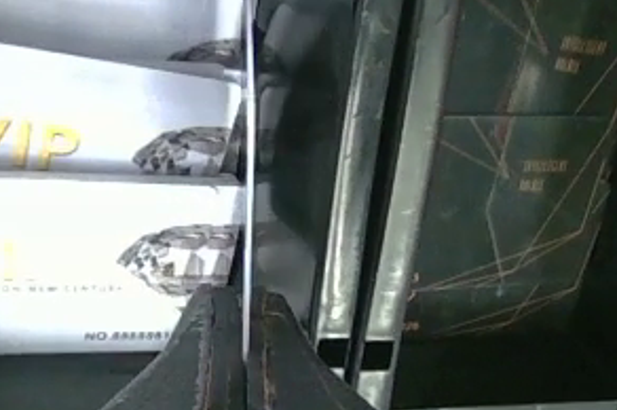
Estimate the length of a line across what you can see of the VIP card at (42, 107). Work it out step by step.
Actual size: about 2.7 cm
Edges: (41, 169), (43, 51)
Size in pixels = sqrt((43 - 41)^2 + (169 - 51)^2) = 118 px
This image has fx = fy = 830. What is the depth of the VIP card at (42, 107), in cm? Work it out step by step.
Depth = focal length * actual size / size in pixels = 830 * 2.7 / 118 = 19.0 cm
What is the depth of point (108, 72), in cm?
18.9
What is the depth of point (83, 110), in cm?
19.1
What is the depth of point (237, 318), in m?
0.123
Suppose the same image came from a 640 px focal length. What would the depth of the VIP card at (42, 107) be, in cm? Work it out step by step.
Depth = focal length * actual size / size in pixels = 640 * 2.7 / 118 = 14.6 cm
